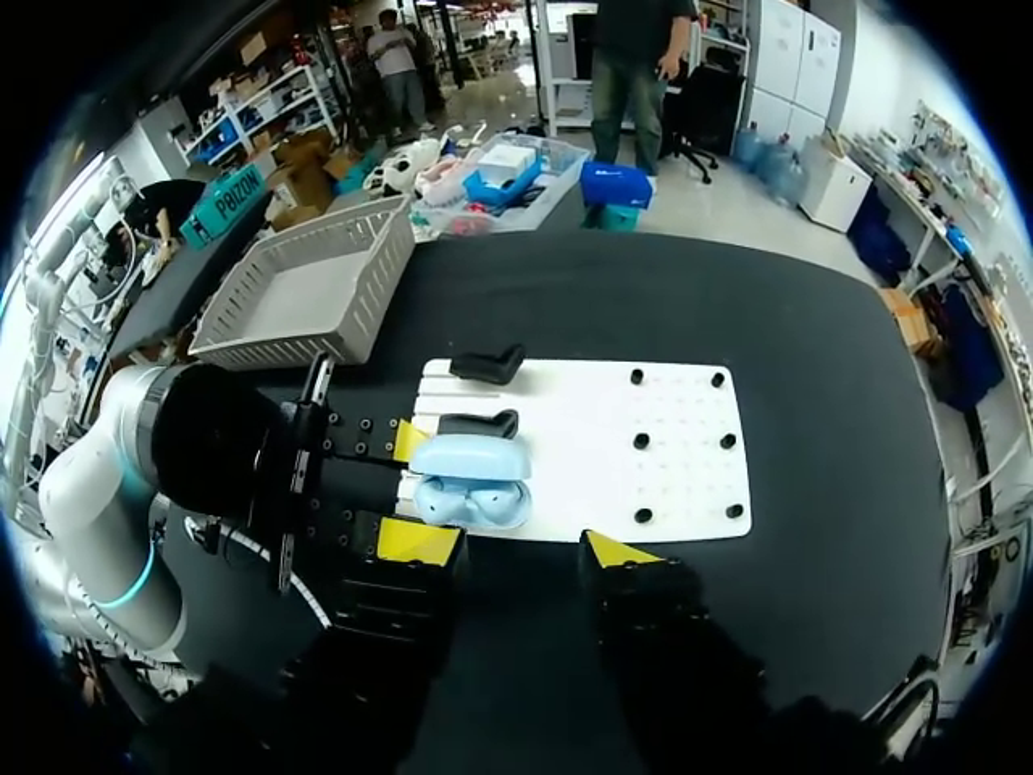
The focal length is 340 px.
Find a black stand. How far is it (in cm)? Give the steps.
Pixel: (488, 364)
Edge pixels: (451, 374), (521, 362)
Apparent size = sqrt((521 - 451)^2 + (374 - 362)^2) = 71 px
Actual size ≈ 6.2 cm
Distance = focal length * actual size / apparent size = 340 * 6.2 / 71 = 29.7 cm
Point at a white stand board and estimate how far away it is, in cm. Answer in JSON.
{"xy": [678, 412], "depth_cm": 27.6}
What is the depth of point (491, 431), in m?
0.257
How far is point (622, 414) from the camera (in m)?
0.281
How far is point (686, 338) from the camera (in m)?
0.319
